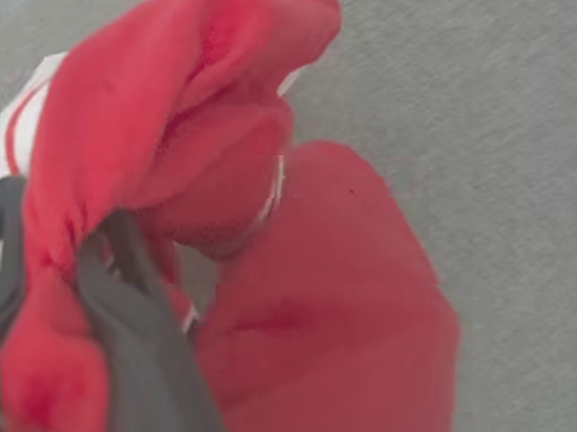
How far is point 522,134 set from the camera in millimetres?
327

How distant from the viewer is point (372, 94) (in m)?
0.339

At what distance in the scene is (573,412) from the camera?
31.4 cm

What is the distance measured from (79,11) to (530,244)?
0.269 meters

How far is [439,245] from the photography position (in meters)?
0.326

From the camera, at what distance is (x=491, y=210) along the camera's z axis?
325 millimetres

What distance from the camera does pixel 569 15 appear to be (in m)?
0.332

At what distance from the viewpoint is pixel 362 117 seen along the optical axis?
0.338 m

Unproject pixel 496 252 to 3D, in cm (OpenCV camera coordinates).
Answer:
(8.5, 1.4, 32.3)

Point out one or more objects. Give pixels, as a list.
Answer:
- garment (343, 353)

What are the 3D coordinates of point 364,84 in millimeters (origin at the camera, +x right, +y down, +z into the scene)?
(36, -65, 340)

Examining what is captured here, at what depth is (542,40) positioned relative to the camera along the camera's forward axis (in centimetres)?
33.2
